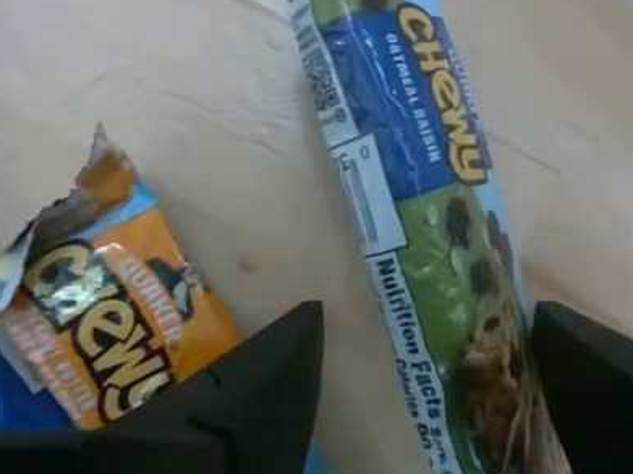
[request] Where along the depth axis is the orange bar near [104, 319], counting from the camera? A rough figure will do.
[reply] around 0.09 meters
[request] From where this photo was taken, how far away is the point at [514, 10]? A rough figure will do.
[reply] around 0.11 meters
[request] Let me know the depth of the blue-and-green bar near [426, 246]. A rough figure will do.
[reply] around 0.08 meters
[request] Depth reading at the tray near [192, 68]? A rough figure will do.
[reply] not in this picture
